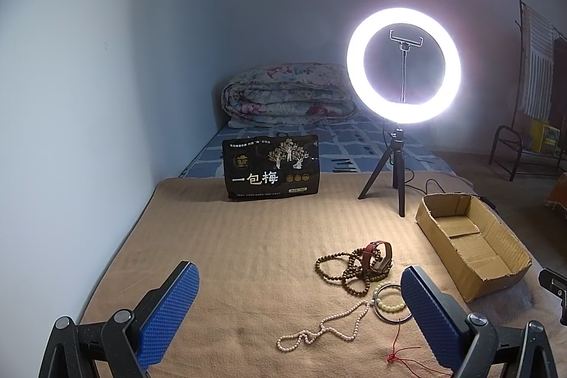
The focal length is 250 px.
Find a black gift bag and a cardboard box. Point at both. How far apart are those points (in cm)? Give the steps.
Black gift bag: at (261, 167), depth ≈ 59.1 cm
Cardboard box: at (483, 256), depth ≈ 40.1 cm
Difference across the image ≈ 52.1 cm
Depth difference = 59.1 - 40.1 = 19.0 cm
Distance = √(difference across the image² + depth difference²) = √(52.1² + 19.0²) = 55.5 cm
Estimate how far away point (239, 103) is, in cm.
116.2
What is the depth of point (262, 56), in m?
1.323
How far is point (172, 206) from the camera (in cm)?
58.8
